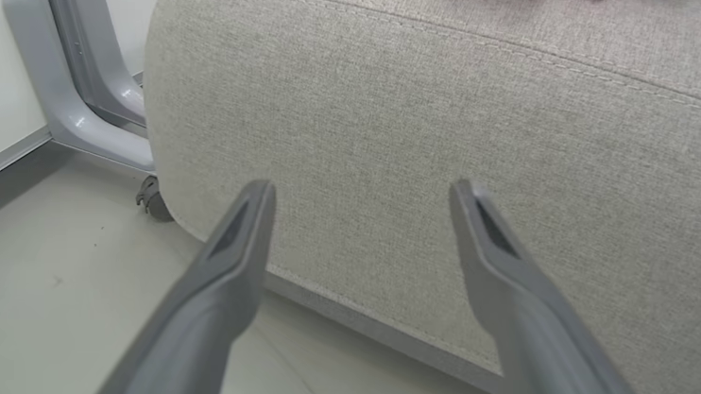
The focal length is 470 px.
1. Between the grey metal frame leg @ <41, 57> and the point at <183, 225>, what's the distance? Answer in a sentence.
From the grey metal frame leg @ <41, 57> to the point at <183, 225> it is 29.4 centimetres.
2. Is the point at <563, 132> or is the grey metal frame leg @ <41, 57> the farther one from the camera? Answer in a sentence.
Between the point at <563, 132> and the grey metal frame leg @ <41, 57>, the greater distance from the camera belongs to the grey metal frame leg @ <41, 57>.
3. Can you tell how far the point at <370, 215> is from the camera? Tell me briefly.
The point at <370, 215> sits 28.8 centimetres from the camera.
